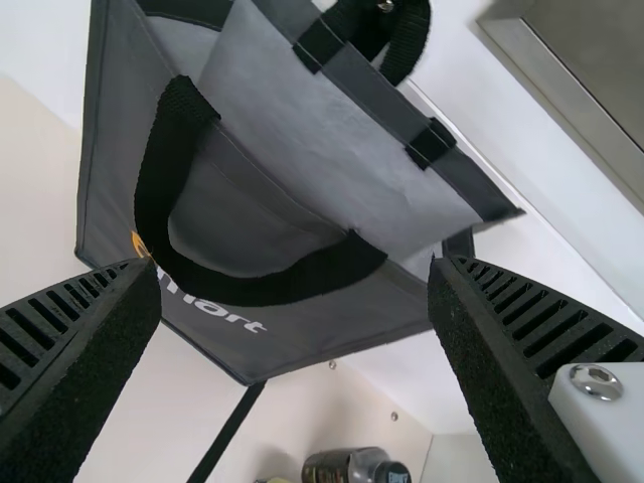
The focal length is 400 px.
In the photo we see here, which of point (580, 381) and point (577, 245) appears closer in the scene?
point (580, 381)

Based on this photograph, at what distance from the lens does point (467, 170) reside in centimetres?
31.6

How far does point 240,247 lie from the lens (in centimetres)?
26.8

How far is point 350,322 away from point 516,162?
0.324 meters

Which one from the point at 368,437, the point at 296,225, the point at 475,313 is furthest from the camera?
the point at 368,437

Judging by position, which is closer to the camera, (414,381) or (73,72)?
(73,72)

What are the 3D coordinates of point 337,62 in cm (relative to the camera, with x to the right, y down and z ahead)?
(1.1, -13.6, 30.2)

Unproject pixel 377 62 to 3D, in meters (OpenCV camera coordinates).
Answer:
(0.043, -0.139, 0.307)

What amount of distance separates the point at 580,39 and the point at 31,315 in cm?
47.6

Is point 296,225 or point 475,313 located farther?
point 296,225

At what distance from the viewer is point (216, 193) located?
0.233 m

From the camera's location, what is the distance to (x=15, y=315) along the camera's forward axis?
82mm

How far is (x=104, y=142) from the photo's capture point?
292mm

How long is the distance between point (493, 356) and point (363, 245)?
137 millimetres

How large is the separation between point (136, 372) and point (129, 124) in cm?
34.2

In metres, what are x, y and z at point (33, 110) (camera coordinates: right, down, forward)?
(-0.408, -0.185, 0.552)

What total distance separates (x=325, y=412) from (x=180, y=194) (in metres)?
0.459

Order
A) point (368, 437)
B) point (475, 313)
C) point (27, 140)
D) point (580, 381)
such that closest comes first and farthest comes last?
1. point (580, 381)
2. point (475, 313)
3. point (27, 140)
4. point (368, 437)

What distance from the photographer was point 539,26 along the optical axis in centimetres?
38.4

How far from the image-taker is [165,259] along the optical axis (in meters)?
0.285

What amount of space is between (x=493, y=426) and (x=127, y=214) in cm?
33.2

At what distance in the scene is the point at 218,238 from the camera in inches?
10.70

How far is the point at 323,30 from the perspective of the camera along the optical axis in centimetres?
29.0
